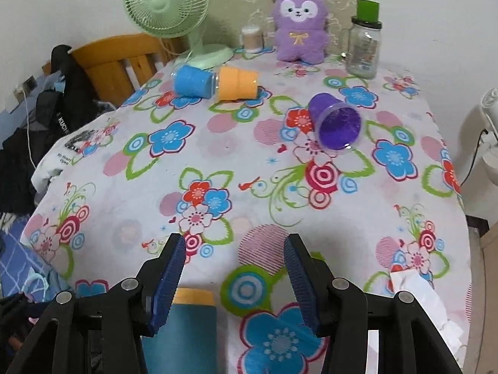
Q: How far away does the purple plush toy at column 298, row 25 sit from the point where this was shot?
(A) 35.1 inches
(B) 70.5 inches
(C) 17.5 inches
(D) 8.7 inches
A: C
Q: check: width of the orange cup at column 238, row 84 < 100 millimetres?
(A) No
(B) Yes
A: B
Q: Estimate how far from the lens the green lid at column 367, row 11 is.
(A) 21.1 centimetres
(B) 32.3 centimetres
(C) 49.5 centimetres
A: B
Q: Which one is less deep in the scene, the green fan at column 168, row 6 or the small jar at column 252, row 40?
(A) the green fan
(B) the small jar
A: A
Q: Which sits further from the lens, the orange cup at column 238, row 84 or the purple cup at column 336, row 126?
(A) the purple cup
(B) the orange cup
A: B
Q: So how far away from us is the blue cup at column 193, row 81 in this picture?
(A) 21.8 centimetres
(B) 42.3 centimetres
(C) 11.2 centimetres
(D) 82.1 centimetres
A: B
